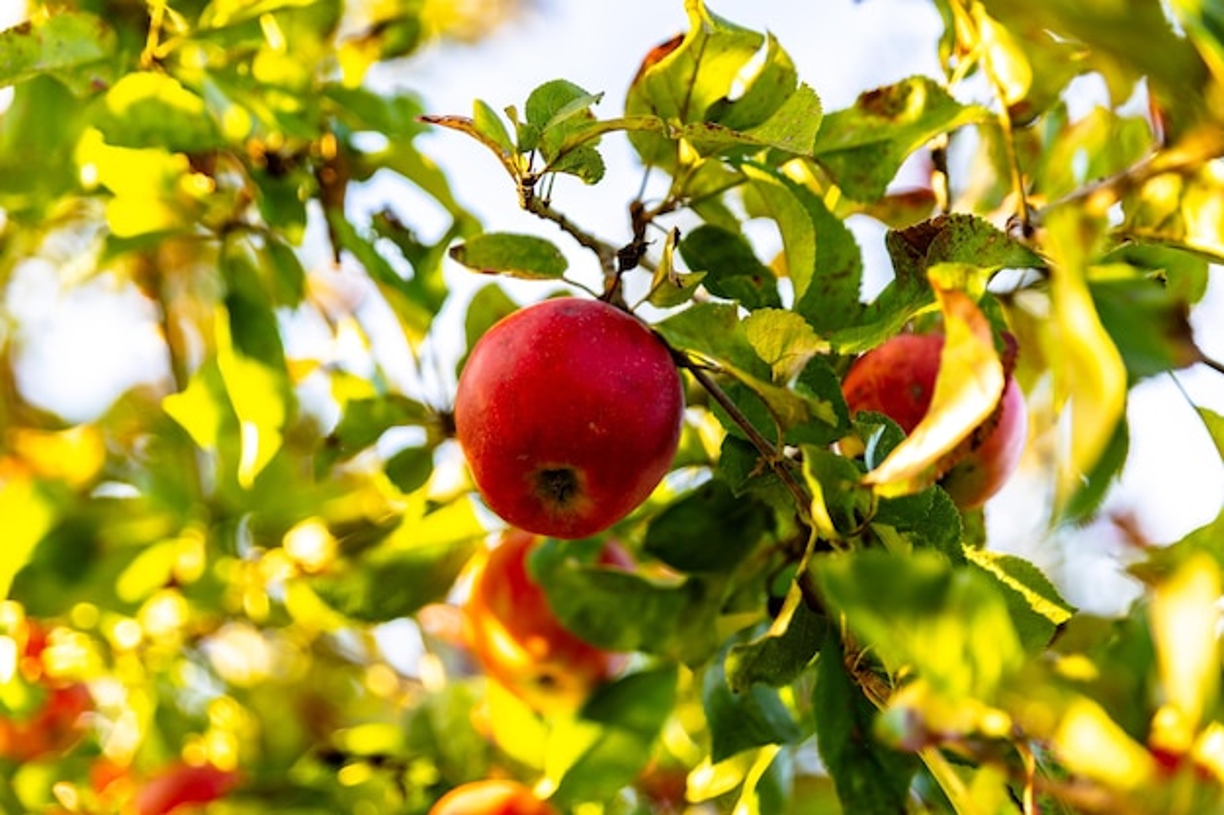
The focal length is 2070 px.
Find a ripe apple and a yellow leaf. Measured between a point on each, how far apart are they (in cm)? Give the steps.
Ripe apple: at (568, 417), depth ≈ 68.0 cm
Yellow leaf: at (1078, 348), depth ≈ 50.0 cm
Offset across the image ≈ 12.8 cm
Depth offset = 68.0 − 50.0 = 18.0 cm
Distance = √(offset across the image² + depth offset²) = √(12.8² + 18.0²) = 22.1 cm
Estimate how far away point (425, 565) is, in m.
0.912
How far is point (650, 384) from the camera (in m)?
0.689
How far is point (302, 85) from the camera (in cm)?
89.9
